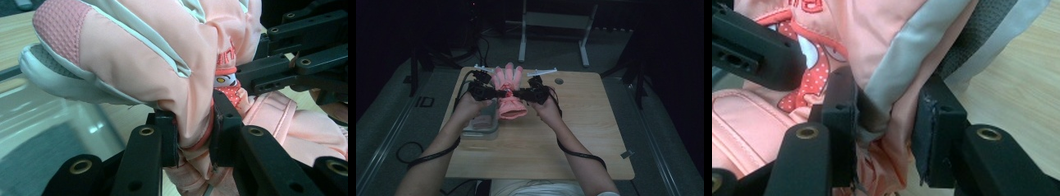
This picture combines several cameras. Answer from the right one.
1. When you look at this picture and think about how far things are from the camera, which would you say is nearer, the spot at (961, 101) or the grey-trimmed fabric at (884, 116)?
the grey-trimmed fabric at (884, 116)
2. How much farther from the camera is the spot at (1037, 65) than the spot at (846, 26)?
approximately 25.2 cm
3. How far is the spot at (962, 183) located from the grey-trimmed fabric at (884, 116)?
approximately 3.0 cm
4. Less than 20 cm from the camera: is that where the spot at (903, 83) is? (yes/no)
yes
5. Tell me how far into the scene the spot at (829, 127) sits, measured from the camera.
approximately 7.2 cm
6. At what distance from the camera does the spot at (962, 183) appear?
approximately 7.4 cm
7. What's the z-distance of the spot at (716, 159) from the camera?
approximately 8.8 cm
